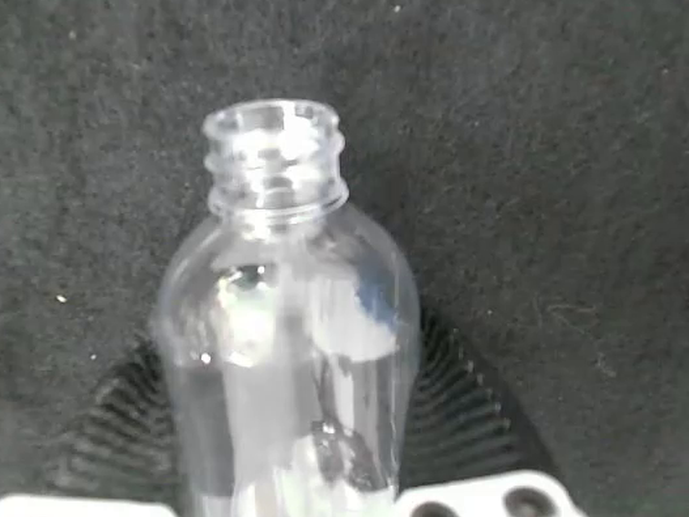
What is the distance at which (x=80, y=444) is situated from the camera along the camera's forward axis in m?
0.088

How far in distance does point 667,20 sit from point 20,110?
0.113 metres

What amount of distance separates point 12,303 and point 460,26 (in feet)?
0.334

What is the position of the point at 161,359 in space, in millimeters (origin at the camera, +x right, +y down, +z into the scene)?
(-33, 18, 107)

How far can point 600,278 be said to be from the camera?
4.77 inches

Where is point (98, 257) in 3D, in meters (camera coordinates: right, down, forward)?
(-0.049, 0.000, 0.116)

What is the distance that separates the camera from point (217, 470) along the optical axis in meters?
0.102

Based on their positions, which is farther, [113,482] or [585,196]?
[585,196]

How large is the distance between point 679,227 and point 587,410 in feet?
0.148

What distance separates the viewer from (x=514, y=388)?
0.133 metres

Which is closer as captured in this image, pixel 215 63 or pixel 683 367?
pixel 215 63

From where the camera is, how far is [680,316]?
0.125 metres

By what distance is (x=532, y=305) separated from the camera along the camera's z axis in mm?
124

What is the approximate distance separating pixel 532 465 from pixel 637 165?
0.196 ft

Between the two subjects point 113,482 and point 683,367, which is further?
point 683,367

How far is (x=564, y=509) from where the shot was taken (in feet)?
0.255

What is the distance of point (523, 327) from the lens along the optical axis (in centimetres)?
12.6

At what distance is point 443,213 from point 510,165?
0.015 m

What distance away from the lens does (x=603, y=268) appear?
0.120m

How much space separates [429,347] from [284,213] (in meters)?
0.038

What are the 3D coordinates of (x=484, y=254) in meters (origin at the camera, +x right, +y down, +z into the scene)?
(0.028, -0.001, 0.119)
